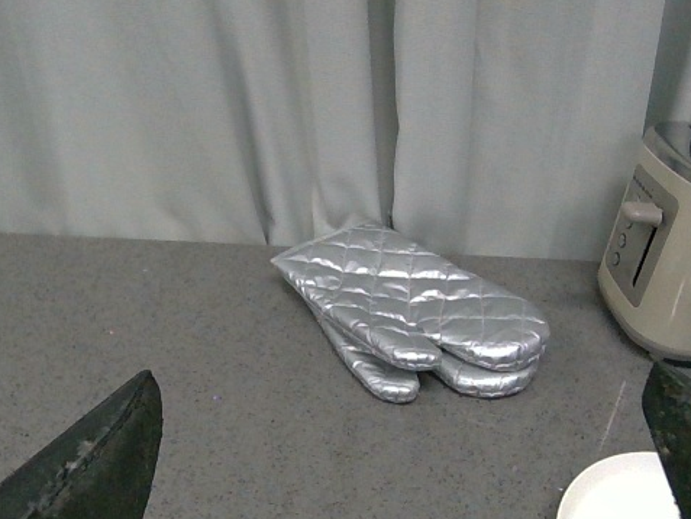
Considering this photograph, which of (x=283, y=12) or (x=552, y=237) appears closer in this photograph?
(x=283, y=12)

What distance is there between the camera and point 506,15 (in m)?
0.565

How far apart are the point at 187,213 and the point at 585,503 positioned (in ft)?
1.708

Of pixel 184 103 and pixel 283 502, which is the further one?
pixel 184 103

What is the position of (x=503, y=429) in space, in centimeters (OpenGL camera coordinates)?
(12.8, -13.8, -46.5)

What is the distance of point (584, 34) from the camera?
0.561 metres

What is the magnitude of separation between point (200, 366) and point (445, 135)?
34.2 cm

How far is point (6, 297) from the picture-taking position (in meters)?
0.598

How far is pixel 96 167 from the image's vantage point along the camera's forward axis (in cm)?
67.5

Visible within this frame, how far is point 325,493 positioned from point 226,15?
45.9 cm

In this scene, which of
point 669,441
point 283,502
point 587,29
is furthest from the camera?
point 587,29

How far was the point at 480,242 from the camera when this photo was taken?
0.701 meters

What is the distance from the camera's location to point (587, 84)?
58.3 cm

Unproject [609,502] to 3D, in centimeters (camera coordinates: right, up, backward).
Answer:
(18.6, -17.2, -40.2)

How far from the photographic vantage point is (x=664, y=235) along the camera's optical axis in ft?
1.613

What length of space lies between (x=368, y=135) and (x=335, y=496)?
379mm

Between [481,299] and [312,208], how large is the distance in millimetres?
248

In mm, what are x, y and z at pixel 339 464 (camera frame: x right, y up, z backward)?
(-4, -153, -427)

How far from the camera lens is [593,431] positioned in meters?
0.464

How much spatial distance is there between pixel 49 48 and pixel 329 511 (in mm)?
537

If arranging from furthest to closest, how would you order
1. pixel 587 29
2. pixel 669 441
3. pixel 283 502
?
pixel 587 29 > pixel 283 502 > pixel 669 441

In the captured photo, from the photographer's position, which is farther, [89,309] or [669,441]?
[89,309]

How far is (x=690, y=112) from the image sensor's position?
1.925 ft
